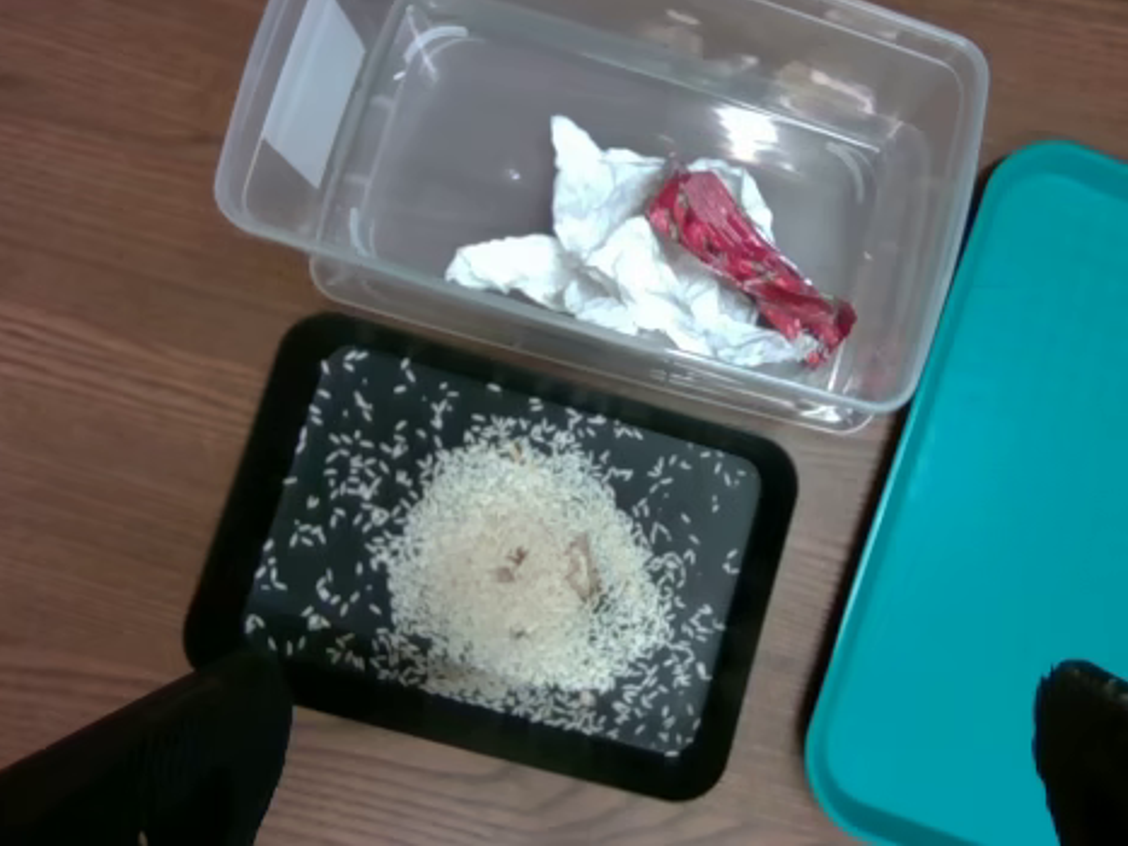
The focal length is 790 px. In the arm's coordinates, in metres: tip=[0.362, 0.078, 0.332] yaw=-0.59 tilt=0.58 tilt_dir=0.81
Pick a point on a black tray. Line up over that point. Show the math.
Black tray: at (624, 760)
Where the gripper would land: (596, 543)
Gap right in the picture ~ 0.017 m
Gap up in the picture ~ -0.115 m
Picture right, in the arm's axes = (cos(yaw), sin(yaw)) = (cos(-0.59), sin(-0.59)) = (0.831, -0.556)
Picture up, in the arm's axes = (-sin(yaw), cos(yaw)) = (0.556, 0.831)
Move = gap right * picture right + gap up * picture up = 0.017 * (0.831, -0.556) + (-0.115) * (0.556, 0.831) = (-0.050, -0.105) m
New position = tip + move = (0.362, 0.078) + (-0.050, -0.105) = (0.312, -0.027) m
Distance to move = sqrt((-0.050)**2 + (-0.105)**2) = 0.116 m
Lined up before moving (within 0.02 m)? 0.116 >= 0.02, so no
